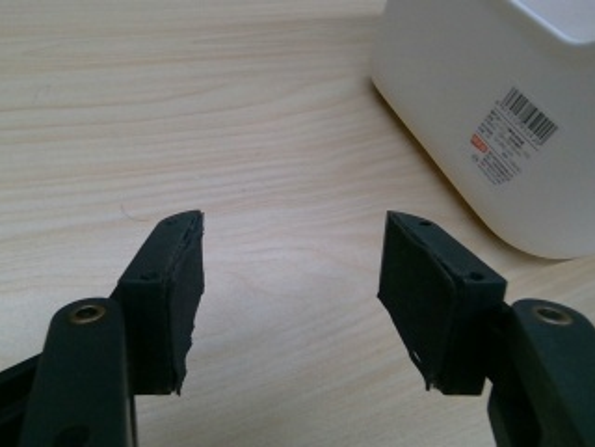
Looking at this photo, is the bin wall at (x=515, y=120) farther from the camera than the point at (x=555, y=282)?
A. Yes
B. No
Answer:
B
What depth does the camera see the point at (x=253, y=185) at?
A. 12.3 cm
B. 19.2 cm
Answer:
B
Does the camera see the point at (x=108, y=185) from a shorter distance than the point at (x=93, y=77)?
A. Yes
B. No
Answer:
A
